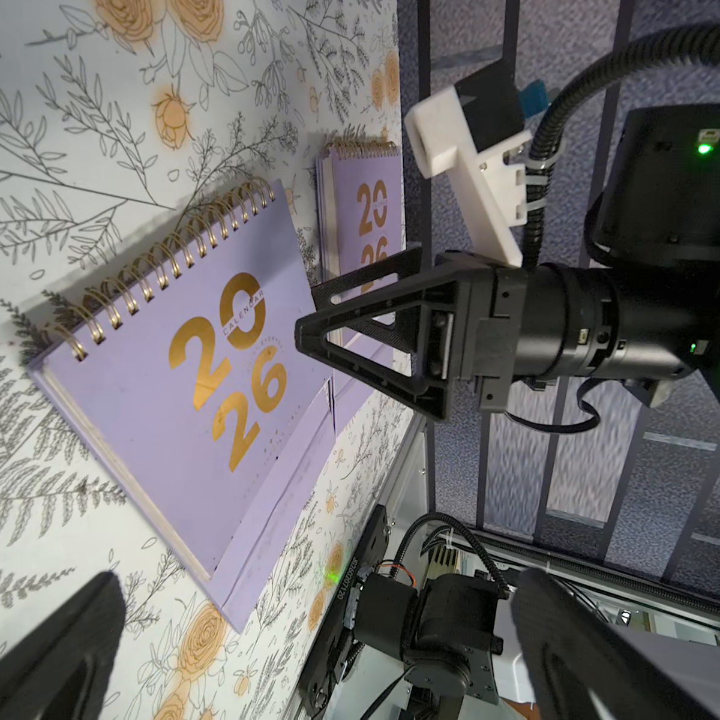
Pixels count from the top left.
remaining TCP advance to the lavender calendar at (194, 401): 0.096 meters
L/R of the lavender calendar at (194, 401) w.r.t. gripper: Left
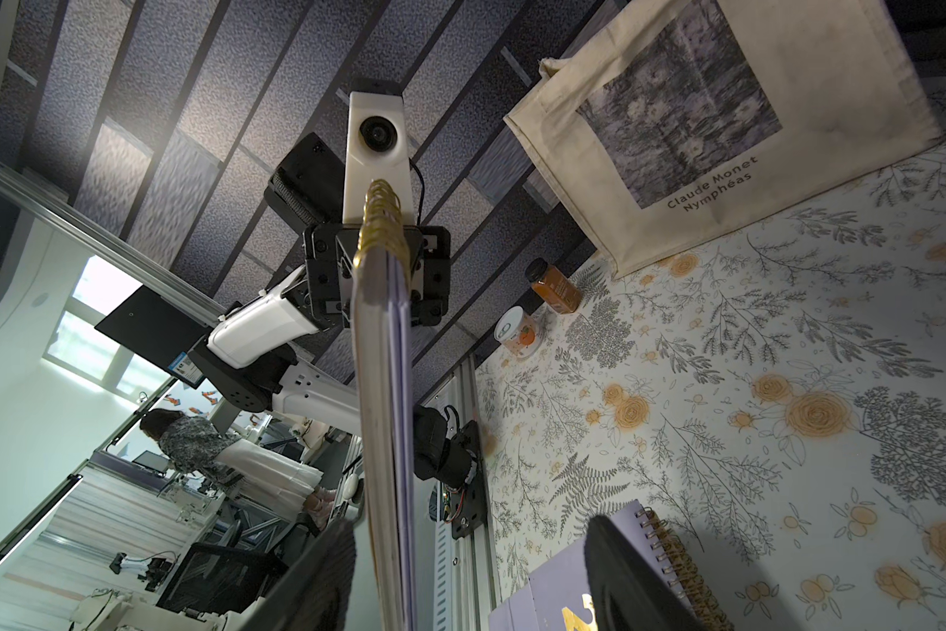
remaining TCP advance to the gold spiral binding at (697, 592): 0.100 meters
L/R of the gold spiral binding at (697, 592) w.r.t. gripper: Right
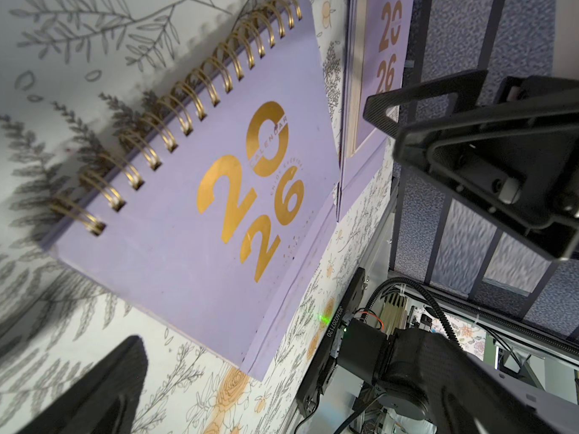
remaining TCP advance to the gold spiral binding at (63, 204): 0.014 meters
L/R of the gold spiral binding at (63, 204) w.r.t. gripper: Left
